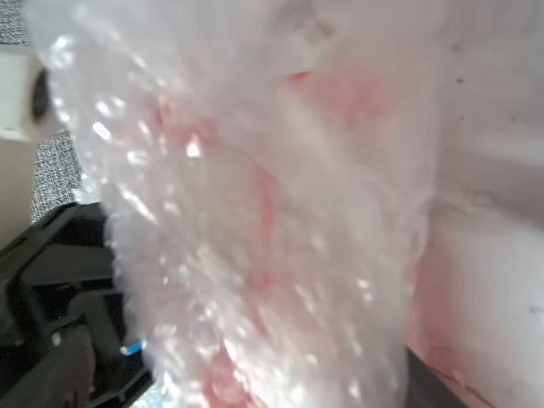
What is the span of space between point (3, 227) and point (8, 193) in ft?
0.045

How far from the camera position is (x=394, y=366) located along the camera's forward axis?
90mm

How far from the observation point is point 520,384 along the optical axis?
0.126 meters

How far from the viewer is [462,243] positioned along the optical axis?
0.121m

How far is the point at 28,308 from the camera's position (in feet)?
0.385

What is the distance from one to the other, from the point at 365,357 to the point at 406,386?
12 millimetres

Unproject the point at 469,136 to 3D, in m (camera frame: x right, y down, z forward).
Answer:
(0.056, -0.019, 0.106)

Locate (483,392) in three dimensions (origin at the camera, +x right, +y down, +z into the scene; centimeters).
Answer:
(7.0, 5.8, 13.7)

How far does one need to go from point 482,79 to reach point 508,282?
0.056 metres

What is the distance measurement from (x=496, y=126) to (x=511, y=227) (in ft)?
0.090

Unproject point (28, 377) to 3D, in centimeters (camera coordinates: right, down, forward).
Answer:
(-5.2, 3.4, 7.5)

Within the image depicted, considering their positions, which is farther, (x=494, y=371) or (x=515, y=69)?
(x=494, y=371)

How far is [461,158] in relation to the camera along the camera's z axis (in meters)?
0.111

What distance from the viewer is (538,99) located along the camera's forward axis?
0.301 ft

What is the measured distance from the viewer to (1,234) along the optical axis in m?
0.127

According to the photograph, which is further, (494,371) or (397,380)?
(494,371)

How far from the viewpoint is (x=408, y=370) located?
0.086 m

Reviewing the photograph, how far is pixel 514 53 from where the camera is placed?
0.091 meters
